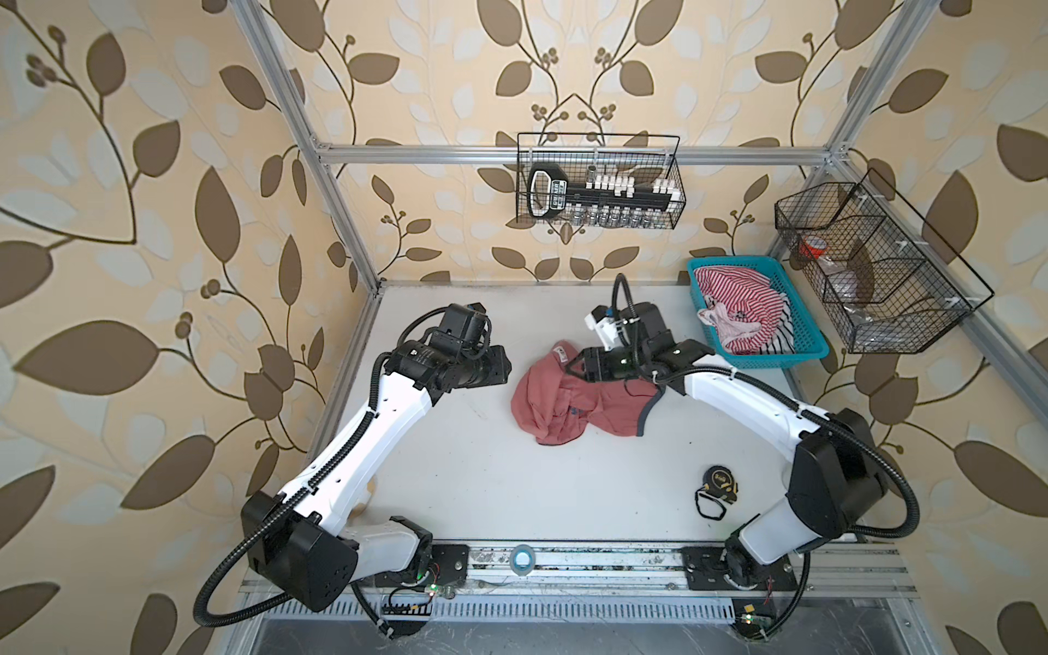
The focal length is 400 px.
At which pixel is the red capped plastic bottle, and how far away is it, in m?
(852, 287), 0.803 m
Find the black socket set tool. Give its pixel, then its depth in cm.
(600, 200), 85.5 cm
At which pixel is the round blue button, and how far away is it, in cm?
(522, 559), 77.1 cm
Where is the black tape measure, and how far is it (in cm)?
(707, 493), 83.5 cm
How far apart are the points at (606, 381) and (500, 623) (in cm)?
46.5
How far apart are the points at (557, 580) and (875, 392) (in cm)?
75.2
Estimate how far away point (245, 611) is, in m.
0.42
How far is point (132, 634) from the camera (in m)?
0.55
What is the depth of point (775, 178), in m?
0.99
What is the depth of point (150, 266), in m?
0.56
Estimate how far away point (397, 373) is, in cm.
51.2
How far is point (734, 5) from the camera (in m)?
0.73
